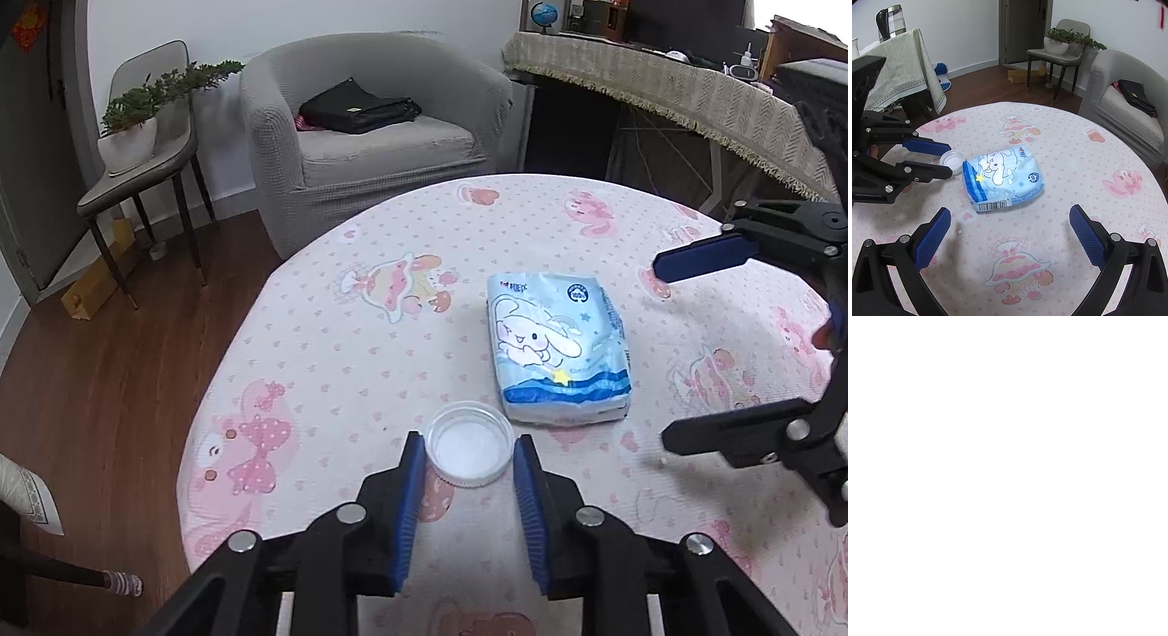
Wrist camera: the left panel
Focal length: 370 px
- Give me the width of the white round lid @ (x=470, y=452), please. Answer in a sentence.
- Side to side, the width of the white round lid @ (x=470, y=452) is about 0.032 m.
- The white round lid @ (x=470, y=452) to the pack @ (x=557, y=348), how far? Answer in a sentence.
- The distance of the white round lid @ (x=470, y=452) from the pack @ (x=557, y=348) is about 0.055 m.
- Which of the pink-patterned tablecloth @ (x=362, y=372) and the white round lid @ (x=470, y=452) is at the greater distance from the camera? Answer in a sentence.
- Between the pink-patterned tablecloth @ (x=362, y=372) and the white round lid @ (x=470, y=452), the greater distance from the camera belongs to the pink-patterned tablecloth.
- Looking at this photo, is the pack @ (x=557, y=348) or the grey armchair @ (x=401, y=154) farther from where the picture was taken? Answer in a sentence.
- Between the pack @ (x=557, y=348) and the grey armchair @ (x=401, y=154), the object deeper in the scene is the grey armchair.
